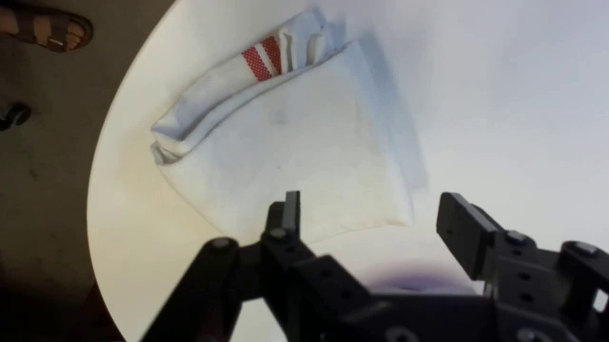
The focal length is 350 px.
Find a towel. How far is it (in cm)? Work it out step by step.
Position in the image: (276, 139)
Edge pixels: (166, 179), (380, 111)
Size in the image = √((380 - 166)² + (179 - 111)²) = 225 px
Real size ≈ 18.4 cm
Depth = focal length · real size / size in the image = 350 · 18.4 / 225 = 28.6 cm
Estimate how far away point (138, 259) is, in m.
0.39
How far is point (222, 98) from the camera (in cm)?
27.7
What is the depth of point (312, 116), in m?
0.28
